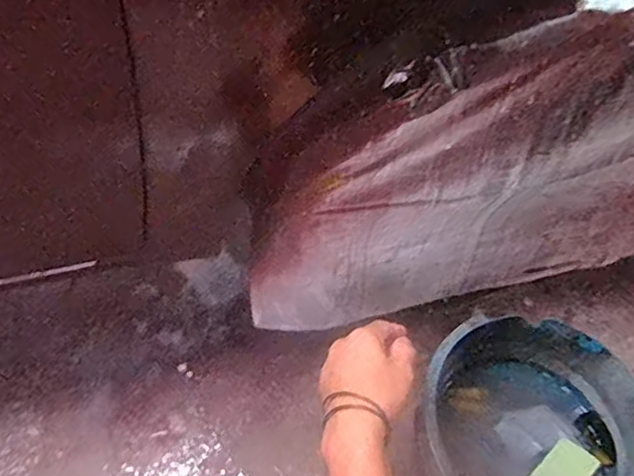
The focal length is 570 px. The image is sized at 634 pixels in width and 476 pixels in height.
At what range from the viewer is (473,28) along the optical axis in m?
0.518

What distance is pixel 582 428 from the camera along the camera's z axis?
73.5 centimetres

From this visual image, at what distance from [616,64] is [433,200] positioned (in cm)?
21.6

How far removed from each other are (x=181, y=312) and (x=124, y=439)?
0.225m

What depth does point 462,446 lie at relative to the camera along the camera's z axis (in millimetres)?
707

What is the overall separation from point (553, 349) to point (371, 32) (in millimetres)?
463

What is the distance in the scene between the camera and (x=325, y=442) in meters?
0.493

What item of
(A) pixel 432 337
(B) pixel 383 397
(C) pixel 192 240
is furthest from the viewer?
(A) pixel 432 337

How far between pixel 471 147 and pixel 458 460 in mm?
369

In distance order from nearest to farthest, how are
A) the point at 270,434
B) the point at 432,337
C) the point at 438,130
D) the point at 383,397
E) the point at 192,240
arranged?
the point at 383,397
the point at 438,130
the point at 192,240
the point at 270,434
the point at 432,337

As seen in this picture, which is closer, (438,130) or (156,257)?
(438,130)

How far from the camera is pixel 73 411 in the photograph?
871mm

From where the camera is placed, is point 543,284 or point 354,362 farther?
point 543,284

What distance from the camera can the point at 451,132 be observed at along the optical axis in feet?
1.922

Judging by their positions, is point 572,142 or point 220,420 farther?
point 220,420

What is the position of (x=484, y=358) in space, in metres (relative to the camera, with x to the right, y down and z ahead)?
(0.221, 0.160, 0.776)

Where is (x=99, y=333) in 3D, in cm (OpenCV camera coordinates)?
(-36.1, 15.9, 93.1)

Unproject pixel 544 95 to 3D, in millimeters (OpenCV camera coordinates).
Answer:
(220, -138, 575)

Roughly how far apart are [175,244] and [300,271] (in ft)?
0.550

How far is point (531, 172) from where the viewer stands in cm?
65.6

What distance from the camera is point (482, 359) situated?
2.541ft

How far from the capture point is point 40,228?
974 millimetres

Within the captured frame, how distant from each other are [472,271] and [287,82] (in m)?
0.433
